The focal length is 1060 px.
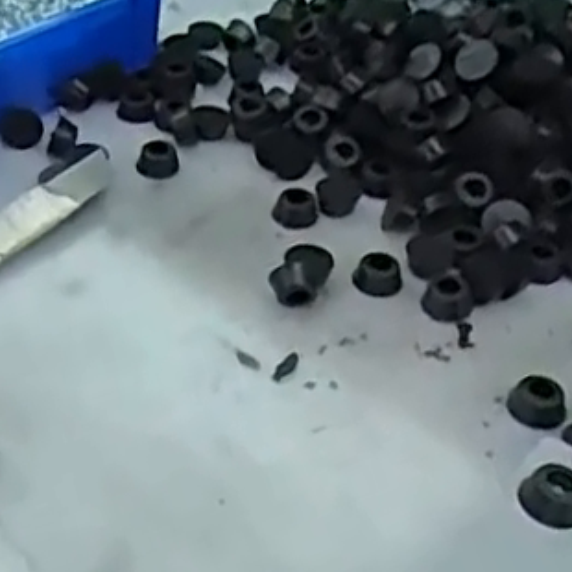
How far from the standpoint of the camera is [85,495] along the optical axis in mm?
434

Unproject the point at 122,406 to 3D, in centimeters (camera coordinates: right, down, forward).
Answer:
(-7.2, 5.4, 46.8)

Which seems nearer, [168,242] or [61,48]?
[168,242]

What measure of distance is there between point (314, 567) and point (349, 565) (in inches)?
0.53

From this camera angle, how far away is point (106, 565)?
41.3 cm

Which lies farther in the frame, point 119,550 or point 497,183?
point 497,183

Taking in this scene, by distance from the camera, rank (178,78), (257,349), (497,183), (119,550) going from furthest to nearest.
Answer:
1. (178,78)
2. (497,183)
3. (257,349)
4. (119,550)

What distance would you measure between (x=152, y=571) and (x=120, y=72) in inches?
14.02

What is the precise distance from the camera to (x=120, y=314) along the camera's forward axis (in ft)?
1.68

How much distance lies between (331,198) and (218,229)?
6.6 cm

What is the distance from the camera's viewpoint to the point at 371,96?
0.63 metres

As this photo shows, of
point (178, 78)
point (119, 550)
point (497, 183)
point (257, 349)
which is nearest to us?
point (119, 550)

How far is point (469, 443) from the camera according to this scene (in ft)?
1.57

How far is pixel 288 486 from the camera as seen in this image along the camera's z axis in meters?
0.45

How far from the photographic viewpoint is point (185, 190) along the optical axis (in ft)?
1.98

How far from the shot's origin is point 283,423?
47.9cm

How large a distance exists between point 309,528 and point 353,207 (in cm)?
21.3

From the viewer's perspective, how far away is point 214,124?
638 millimetres

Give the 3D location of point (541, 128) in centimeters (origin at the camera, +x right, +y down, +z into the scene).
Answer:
(13.8, -8.7, 60.1)

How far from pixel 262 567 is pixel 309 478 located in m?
0.05

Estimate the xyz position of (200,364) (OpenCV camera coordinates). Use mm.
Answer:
(-40, 36, 495)

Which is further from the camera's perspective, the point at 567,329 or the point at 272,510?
the point at 567,329

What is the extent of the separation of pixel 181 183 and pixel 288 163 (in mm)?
63
